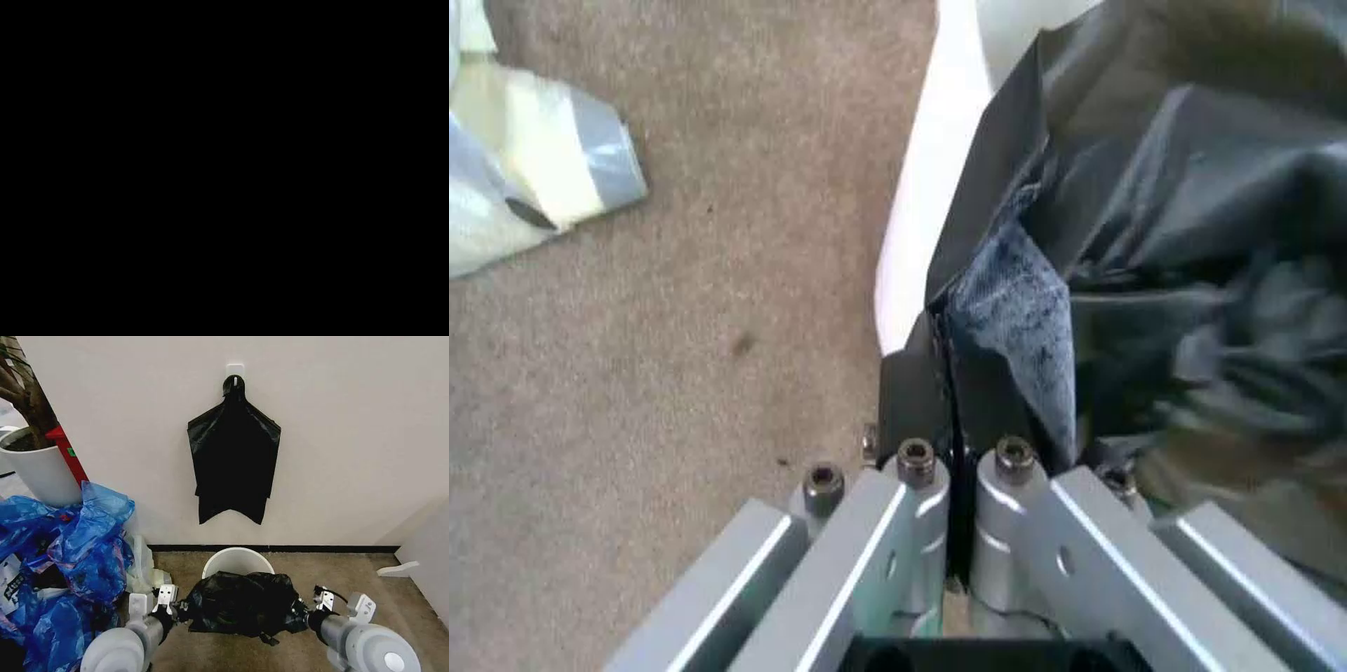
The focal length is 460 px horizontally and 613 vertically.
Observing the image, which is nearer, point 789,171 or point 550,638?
point 550,638

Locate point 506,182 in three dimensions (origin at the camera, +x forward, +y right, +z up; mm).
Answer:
(303, -259, 78)

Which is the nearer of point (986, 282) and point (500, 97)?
point (986, 282)

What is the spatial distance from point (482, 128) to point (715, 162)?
160mm

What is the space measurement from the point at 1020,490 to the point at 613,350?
1.216 feet

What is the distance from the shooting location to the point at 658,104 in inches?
16.36

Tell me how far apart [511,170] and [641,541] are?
0.216 metres

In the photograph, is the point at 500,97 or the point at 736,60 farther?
the point at 736,60

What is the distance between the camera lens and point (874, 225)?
1.460 ft

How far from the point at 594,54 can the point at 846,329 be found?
0.967 feet

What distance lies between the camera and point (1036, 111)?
11.7 centimetres

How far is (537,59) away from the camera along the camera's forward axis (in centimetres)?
39.5

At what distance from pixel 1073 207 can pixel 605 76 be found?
44.2 cm

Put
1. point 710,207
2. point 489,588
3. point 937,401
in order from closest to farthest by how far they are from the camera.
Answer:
point 937,401 → point 489,588 → point 710,207

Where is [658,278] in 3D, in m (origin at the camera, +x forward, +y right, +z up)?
(0.382, -0.199, 0.038)

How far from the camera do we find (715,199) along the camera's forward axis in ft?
1.347

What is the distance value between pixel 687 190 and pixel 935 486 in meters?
0.391

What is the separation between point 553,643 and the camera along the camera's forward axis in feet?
1.024

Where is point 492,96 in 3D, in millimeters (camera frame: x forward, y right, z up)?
(333, -295, 134)

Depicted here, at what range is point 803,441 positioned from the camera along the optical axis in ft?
1.261

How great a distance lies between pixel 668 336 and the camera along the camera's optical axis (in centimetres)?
37.4

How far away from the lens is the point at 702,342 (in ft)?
1.248

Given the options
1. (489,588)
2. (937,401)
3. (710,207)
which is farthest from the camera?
(710,207)
